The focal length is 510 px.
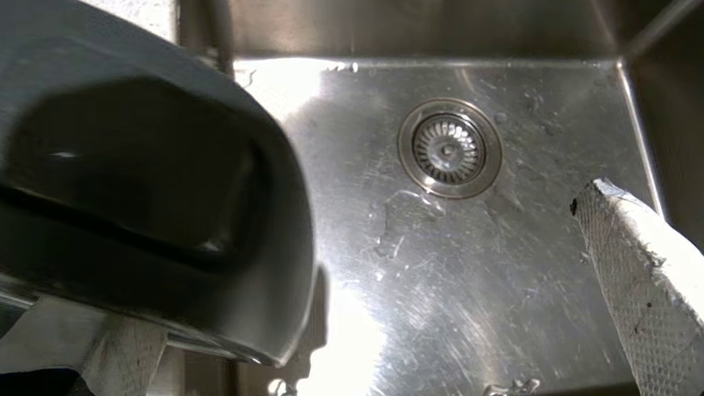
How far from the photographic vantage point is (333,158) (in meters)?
0.505

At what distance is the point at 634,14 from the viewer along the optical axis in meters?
0.520

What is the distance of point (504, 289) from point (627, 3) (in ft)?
0.981

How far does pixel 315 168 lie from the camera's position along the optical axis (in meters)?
0.502

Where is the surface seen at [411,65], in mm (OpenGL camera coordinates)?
(63, 140, -554)

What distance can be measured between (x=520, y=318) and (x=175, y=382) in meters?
0.354

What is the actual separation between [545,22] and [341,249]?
1.000 feet

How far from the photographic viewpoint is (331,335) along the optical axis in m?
0.470

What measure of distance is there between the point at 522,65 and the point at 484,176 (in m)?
0.137

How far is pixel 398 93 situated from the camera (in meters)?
0.537

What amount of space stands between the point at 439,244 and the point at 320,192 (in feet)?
0.414

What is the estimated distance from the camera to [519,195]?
522mm

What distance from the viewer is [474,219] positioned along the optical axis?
1.672 ft

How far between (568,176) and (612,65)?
0.152 metres

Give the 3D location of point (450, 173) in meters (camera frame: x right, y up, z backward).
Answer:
(0.099, 0.024, -0.522)

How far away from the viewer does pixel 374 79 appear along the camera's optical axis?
0.537 m

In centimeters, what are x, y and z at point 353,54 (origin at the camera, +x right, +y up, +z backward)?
(0.1, 14.9, -54.4)

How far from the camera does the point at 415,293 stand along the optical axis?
48.8 centimetres
